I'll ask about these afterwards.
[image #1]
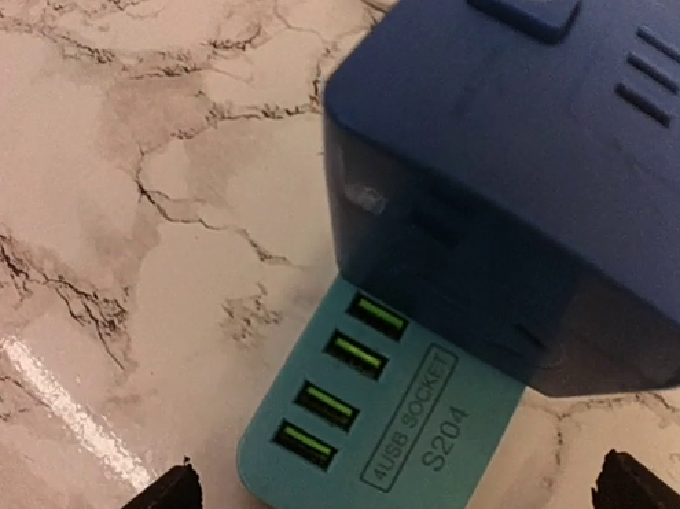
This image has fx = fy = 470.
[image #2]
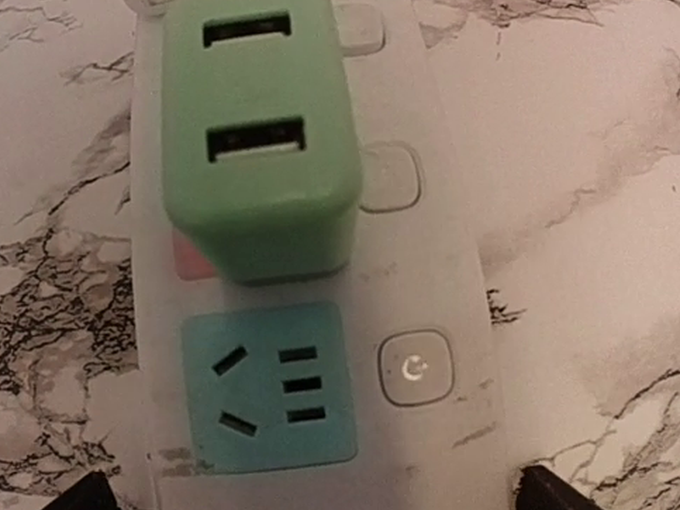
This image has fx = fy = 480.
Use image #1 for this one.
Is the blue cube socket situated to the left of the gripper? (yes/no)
no
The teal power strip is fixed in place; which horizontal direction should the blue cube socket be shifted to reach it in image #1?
left
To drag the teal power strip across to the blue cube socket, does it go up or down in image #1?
up
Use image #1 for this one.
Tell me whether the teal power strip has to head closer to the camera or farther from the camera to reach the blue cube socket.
closer
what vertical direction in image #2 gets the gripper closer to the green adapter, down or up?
up
